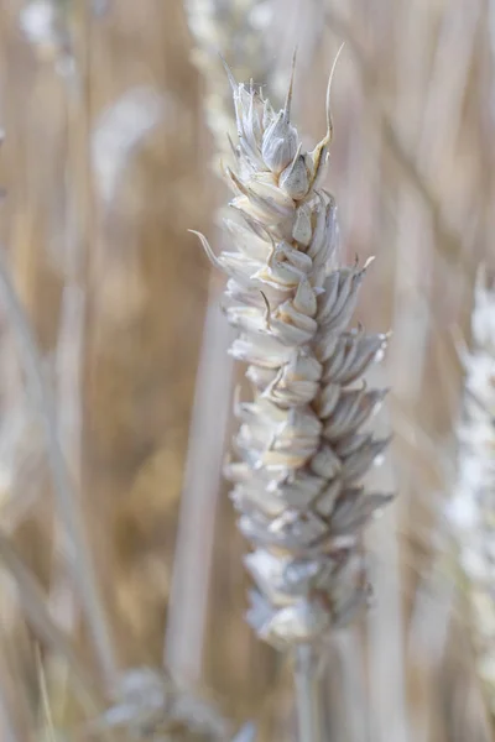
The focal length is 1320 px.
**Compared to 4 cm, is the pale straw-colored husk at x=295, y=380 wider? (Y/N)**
N.

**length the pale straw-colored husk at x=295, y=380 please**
8 cm.

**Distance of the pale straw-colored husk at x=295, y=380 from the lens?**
18 cm.

